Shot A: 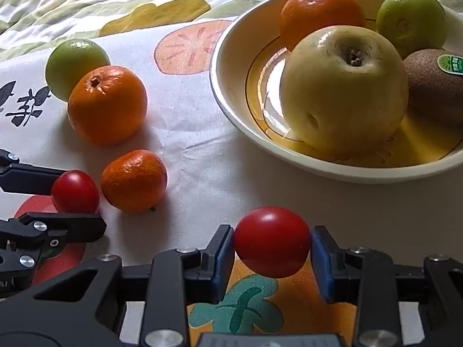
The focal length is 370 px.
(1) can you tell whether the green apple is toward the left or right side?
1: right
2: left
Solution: 1: right
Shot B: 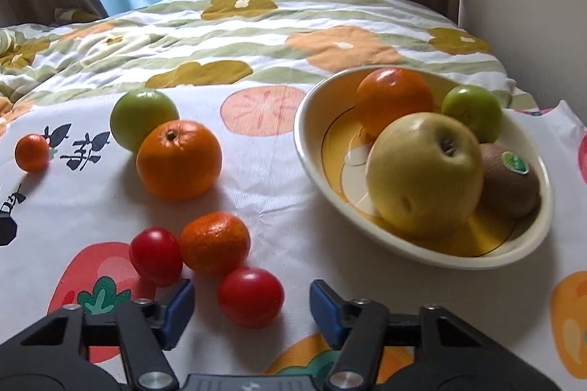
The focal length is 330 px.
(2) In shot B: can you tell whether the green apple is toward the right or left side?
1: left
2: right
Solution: 2: right
